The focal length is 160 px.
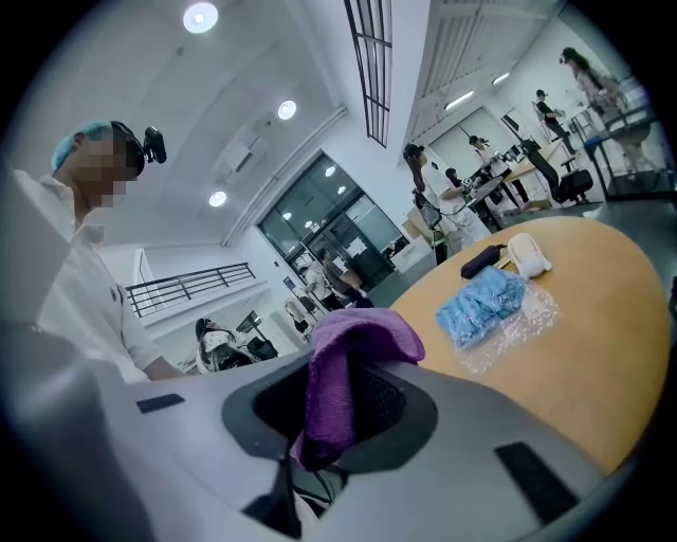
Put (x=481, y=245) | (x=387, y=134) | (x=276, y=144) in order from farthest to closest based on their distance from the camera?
(x=276, y=144) → (x=387, y=134) → (x=481, y=245)

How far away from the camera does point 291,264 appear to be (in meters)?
5.381

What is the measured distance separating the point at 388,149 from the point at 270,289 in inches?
223.44

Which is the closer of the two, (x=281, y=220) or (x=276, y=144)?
(x=276, y=144)

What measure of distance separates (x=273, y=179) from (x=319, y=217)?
76.00 inches

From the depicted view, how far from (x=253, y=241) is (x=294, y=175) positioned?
2.679 m

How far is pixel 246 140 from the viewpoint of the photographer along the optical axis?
3.021 m

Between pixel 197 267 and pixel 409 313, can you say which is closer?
pixel 409 313

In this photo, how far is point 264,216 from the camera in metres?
5.238

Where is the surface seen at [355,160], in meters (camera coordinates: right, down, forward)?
(0.605, -3.268, 3.991)

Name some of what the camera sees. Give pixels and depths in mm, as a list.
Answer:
- purple cloth (344, 371): 86 mm

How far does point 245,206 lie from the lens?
4784 millimetres

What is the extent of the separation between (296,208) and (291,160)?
4.963ft

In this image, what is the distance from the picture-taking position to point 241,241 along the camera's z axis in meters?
5.363

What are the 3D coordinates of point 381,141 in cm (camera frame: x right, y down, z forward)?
(126.9, -362.9, 352.3)

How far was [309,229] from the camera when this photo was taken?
4988 millimetres

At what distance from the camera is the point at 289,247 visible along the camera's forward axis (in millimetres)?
5279

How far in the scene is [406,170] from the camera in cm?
369.1
